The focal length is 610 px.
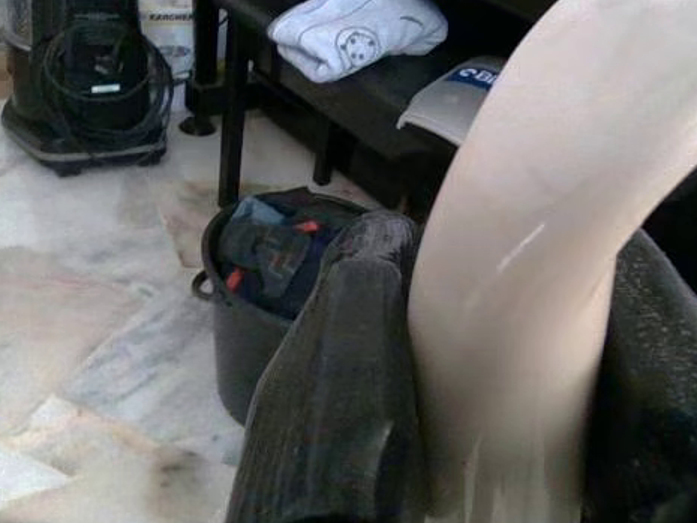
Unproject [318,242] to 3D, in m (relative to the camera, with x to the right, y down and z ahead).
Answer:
(-0.037, -0.026, 0.778)

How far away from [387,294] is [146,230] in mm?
1183

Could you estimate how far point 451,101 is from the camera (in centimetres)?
72.4

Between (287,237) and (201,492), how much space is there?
1.153 feet

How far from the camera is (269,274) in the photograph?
73.4 cm

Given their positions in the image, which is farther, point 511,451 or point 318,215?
point 318,215

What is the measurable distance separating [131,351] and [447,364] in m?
0.967

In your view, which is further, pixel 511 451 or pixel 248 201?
pixel 248 201

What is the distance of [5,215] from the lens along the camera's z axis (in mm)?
1142

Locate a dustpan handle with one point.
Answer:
(582,189)

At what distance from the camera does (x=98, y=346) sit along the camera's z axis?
95.5 cm

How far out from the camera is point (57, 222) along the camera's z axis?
115.0cm

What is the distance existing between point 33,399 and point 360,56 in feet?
2.130

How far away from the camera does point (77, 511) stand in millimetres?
773

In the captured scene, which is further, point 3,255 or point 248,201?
point 3,255

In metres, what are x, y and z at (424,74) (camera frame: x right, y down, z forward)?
(0.106, -0.259, 0.819)

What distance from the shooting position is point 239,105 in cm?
113.6

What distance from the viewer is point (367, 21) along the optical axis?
821 mm
